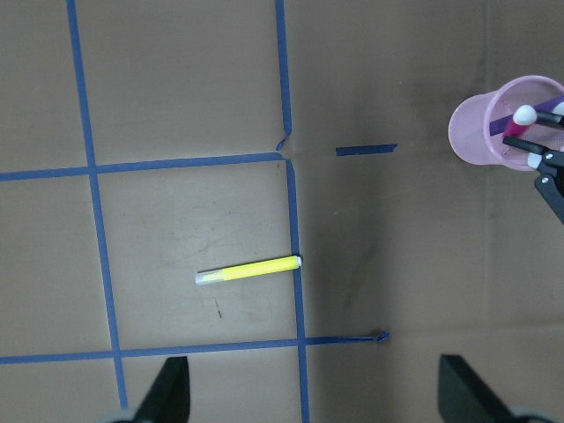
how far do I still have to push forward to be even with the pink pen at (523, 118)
The axial distance from the jaws to the pink pen at (523, 118) is 19.6 cm.
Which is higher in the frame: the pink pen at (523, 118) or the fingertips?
In the frame, the pink pen at (523, 118) appears higher than the fingertips.
